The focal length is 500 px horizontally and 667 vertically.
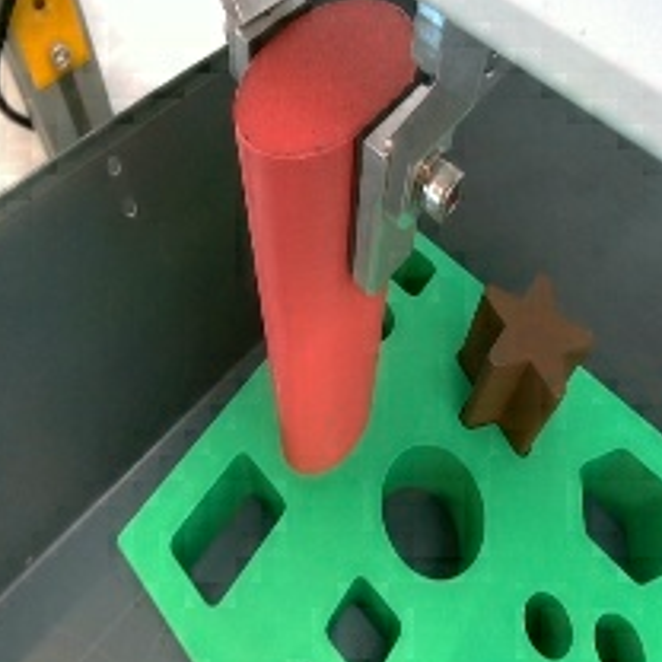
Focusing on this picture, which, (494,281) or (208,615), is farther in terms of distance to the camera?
(494,281)

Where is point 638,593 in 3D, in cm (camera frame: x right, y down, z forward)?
(14.7, 9.4, 24.9)

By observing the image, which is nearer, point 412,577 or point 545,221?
point 412,577

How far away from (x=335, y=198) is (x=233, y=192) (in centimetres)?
18.6

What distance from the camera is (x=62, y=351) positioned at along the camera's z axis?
0.25m

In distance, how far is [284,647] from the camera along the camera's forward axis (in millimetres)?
230

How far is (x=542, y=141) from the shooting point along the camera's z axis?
33.6 centimetres

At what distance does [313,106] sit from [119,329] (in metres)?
0.20

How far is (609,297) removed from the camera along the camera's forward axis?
0.32 metres

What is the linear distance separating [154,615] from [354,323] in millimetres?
197

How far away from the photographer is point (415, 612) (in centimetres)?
23.9

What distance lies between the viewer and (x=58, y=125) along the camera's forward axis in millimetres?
266

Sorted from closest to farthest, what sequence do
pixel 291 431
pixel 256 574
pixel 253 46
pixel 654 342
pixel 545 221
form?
pixel 253 46 → pixel 291 431 → pixel 256 574 → pixel 654 342 → pixel 545 221

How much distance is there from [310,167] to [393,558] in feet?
0.58

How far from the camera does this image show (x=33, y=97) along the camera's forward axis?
250mm

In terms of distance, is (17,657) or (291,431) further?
(17,657)

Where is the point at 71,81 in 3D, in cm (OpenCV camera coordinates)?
(-14.2, -10.3, 25.9)

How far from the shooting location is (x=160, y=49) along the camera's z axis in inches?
12.51

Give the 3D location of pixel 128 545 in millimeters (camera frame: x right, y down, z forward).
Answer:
(-100, 80, 243)

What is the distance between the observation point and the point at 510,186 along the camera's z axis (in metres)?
0.35

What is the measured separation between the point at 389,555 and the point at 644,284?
0.20 metres

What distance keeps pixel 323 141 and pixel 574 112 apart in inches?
10.81

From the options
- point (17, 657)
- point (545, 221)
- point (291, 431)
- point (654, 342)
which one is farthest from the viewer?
point (545, 221)
